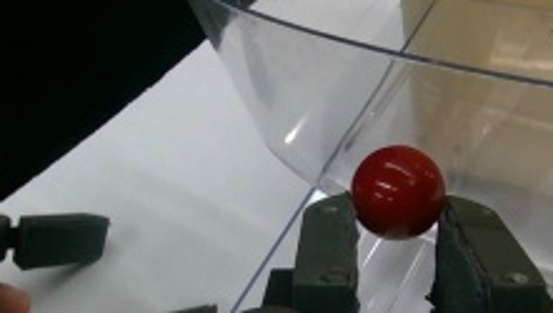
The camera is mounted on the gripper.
Could you tell me how far apart the small red ball at x=399, y=194 and the spot at pixel x=409, y=209 really are? Roughly is fine. Say it as you would aloud.
Answer: Three millimetres.
What's the camera depth reading for the small red ball at x=399, y=194? Roughly is fine. Say it as you would aloud.
Answer: Ninety-nine millimetres.
Which is more close to camera, the spot at pixel x=499, y=286 or the spot at pixel x=158, y=254?
Answer: The spot at pixel x=499, y=286.
Say the depth of the spot at pixel x=218, y=296. Roughly is fine. Say it as you would aloud.
Answer: Two hundred forty-seven millimetres.
Distance of the spot at pixel x=166, y=286 from the lens? Roughly is fine. Say it as you would aloud.
Answer: Two hundred sixty millimetres.
